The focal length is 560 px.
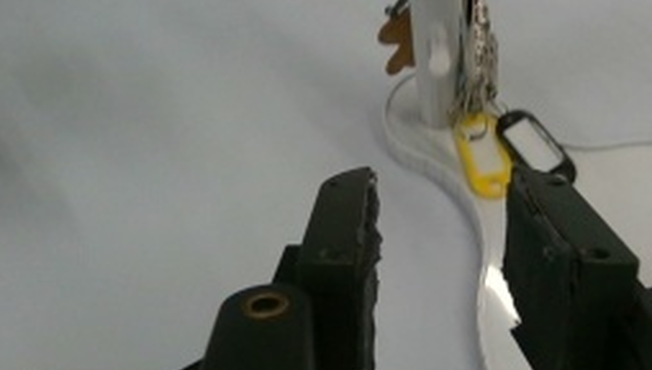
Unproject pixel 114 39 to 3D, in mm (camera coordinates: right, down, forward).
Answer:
(-132, -91, 368)

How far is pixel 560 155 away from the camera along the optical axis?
0.840 feet

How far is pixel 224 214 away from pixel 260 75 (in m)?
0.088

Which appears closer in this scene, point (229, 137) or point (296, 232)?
point (296, 232)

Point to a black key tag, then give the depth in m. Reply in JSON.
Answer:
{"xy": [532, 147], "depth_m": 0.261}

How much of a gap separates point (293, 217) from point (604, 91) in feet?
0.577

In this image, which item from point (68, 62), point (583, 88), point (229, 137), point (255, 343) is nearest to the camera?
point (255, 343)

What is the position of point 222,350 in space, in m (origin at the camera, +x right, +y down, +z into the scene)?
(-0.011, 0.018, 0.064)

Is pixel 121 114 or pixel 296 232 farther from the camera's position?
pixel 121 114

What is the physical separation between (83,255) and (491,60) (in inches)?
8.82

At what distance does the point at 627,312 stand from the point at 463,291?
0.184 metres

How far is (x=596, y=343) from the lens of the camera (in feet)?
0.237

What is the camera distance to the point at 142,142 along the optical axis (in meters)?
0.327

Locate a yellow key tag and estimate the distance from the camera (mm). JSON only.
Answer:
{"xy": [473, 155], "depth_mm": 265}

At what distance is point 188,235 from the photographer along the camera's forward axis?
29.3cm

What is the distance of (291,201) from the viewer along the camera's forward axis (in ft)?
0.950

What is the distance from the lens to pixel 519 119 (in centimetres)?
26.8

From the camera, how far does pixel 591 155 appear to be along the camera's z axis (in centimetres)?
25.3

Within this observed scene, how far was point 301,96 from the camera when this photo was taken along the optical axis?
31.9 centimetres
